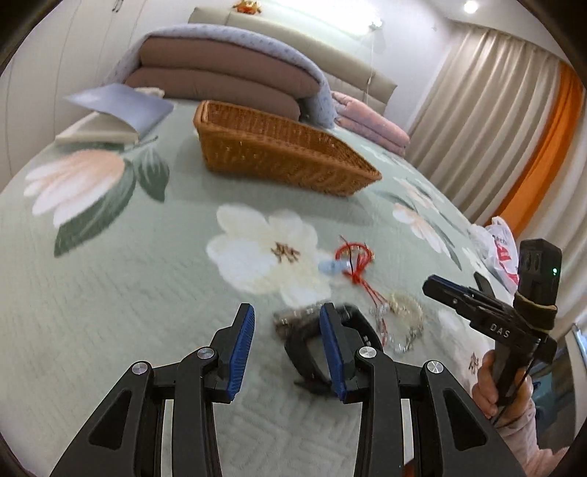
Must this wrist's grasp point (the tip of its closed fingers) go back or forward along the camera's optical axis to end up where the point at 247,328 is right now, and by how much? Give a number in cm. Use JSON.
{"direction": "back", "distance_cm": 2.6}

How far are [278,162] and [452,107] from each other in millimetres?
2324

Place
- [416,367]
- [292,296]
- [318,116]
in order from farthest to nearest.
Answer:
1. [318,116]
2. [292,296]
3. [416,367]

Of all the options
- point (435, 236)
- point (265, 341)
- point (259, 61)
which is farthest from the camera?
point (259, 61)

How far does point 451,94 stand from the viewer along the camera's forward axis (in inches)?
54.44

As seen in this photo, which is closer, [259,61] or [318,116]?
[259,61]

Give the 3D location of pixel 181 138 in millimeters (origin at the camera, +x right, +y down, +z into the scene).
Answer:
(-178, -186, 311)

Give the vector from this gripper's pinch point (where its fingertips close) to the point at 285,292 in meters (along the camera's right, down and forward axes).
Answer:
(-0.002, -0.001, 0.050)

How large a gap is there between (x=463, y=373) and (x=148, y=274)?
347 millimetres

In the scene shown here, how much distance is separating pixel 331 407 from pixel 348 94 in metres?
2.128

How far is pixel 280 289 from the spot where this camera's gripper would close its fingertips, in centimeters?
5.1

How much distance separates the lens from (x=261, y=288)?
17.4 centimetres

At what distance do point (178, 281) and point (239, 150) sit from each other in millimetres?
165

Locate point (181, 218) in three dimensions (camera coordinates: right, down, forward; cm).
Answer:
(-9.9, -3.1, 19.2)

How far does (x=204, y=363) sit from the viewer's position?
2.83 inches

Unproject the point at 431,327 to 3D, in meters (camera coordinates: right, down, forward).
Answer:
(0.170, 0.090, 0.220)

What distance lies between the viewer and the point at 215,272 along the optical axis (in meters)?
0.167

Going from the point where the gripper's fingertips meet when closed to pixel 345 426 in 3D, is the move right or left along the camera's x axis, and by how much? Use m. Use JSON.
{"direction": "right", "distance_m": 0.039}

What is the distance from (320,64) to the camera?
4.429 feet

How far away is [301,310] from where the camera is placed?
0.172 meters

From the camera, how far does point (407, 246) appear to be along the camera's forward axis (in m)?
0.335

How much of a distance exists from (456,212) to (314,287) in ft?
3.885

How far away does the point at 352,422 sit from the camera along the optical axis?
0.392 feet

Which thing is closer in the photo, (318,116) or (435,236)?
(435,236)

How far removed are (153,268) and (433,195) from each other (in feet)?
3.736

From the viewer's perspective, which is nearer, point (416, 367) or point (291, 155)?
point (416, 367)

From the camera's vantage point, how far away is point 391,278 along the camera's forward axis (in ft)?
0.827
